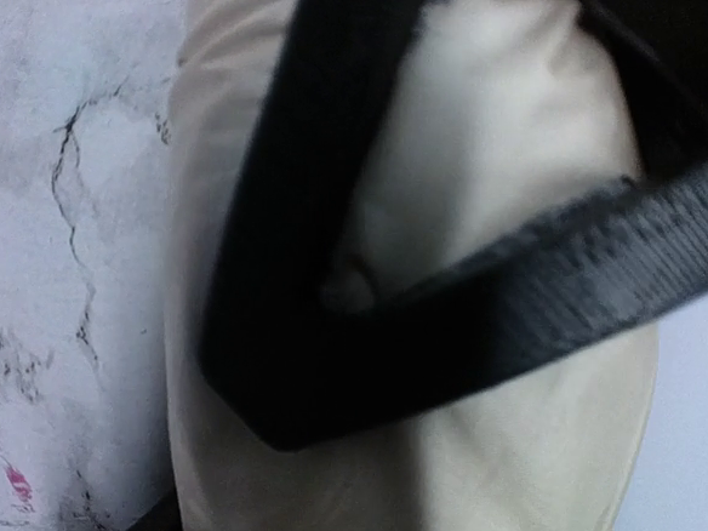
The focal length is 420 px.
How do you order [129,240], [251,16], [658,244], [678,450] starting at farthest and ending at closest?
1. [678,450]
2. [129,240]
3. [251,16]
4. [658,244]

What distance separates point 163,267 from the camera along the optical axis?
0.285ft

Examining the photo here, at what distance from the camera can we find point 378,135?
40 mm

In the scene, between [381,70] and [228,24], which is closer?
[381,70]

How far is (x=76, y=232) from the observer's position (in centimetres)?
7.3

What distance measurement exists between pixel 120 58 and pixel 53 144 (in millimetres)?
25

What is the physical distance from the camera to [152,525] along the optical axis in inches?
2.33

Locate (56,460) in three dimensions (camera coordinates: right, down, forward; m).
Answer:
(-0.065, 0.043, 0.068)

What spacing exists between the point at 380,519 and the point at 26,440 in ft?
0.243

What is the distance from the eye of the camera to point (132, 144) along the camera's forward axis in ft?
0.265

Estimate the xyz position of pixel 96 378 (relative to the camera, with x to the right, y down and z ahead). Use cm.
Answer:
(-5.5, 2.5, 7.6)

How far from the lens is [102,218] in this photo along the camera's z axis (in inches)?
3.04

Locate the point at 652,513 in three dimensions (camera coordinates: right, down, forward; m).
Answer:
(0.398, 0.333, 0.390)

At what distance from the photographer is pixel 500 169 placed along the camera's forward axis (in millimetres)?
39

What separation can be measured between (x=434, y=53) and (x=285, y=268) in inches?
1.08

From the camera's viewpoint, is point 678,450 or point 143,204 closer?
point 143,204

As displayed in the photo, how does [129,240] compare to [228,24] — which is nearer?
[228,24]

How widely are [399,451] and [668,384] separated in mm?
560

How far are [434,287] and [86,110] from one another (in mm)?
81

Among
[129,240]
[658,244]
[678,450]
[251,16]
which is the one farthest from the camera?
[678,450]

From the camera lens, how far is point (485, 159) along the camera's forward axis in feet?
0.127

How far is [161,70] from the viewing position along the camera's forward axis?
3.29 inches

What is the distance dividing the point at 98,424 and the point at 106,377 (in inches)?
0.44
